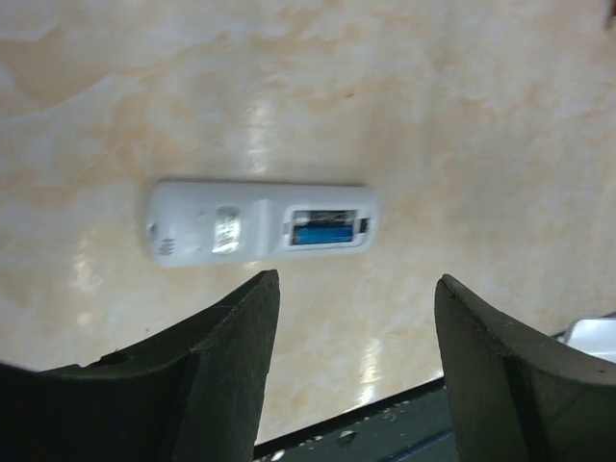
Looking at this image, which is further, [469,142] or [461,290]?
[469,142]

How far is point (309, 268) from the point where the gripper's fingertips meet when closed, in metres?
0.138

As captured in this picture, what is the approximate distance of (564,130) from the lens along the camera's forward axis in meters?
0.387

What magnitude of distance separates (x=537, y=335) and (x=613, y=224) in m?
0.541

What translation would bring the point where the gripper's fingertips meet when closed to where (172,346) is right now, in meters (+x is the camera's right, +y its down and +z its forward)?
(-0.043, 0.003, -0.063)

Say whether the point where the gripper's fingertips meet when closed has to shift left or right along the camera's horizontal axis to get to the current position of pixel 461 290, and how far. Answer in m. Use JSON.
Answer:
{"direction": "right", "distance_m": 0.030}

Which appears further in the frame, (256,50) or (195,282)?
(195,282)

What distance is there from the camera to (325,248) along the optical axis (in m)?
0.262

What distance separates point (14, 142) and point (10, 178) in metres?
0.016

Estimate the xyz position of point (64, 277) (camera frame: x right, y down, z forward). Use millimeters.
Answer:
(-118, 23, 216)

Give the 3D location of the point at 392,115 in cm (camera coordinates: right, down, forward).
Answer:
(5.8, -7.9, 28.2)

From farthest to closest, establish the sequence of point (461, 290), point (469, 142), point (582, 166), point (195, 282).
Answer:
point (582, 166)
point (469, 142)
point (195, 282)
point (461, 290)

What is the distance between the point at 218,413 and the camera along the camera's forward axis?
0.090 metres

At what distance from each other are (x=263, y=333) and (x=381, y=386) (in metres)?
0.265

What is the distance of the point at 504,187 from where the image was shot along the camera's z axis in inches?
14.37

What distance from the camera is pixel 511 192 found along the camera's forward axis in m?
0.371

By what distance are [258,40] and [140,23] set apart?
5.8cm

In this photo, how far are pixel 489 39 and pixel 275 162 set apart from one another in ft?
0.649

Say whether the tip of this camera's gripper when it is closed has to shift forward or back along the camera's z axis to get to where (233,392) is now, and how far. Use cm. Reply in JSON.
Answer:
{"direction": "back", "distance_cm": 4.9}

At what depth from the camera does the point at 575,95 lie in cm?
37.9

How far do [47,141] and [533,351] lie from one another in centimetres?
20.9

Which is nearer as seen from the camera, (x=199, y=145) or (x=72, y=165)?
(x=72, y=165)

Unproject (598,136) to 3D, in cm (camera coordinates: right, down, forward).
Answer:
(31.9, -10.4, 42.2)

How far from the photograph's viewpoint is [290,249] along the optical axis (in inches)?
9.84

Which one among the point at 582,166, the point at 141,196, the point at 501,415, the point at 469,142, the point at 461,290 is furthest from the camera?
the point at 582,166

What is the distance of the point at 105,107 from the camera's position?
0.203 metres

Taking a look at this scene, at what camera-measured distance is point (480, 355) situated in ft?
0.292
